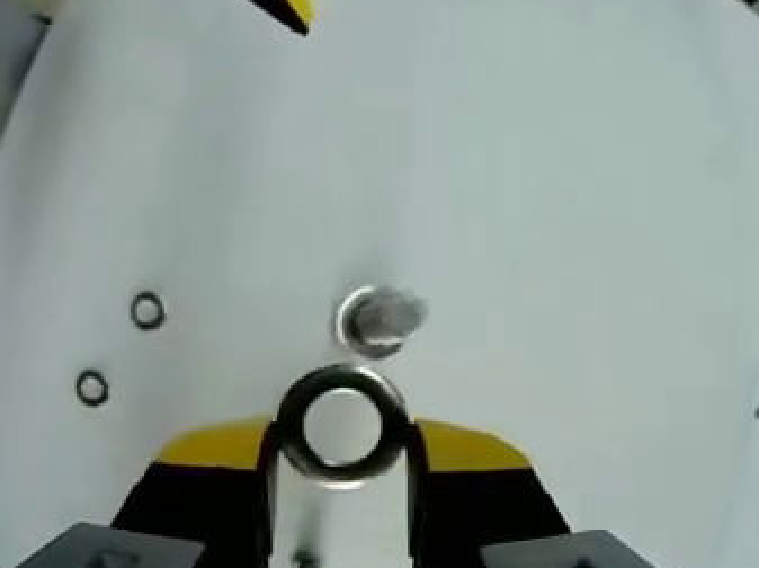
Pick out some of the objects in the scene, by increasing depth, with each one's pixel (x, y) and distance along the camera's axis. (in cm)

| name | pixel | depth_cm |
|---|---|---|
| small metal washer | [91, 386] | 21.1 |
| small metal washer | [147, 309] | 22.6 |

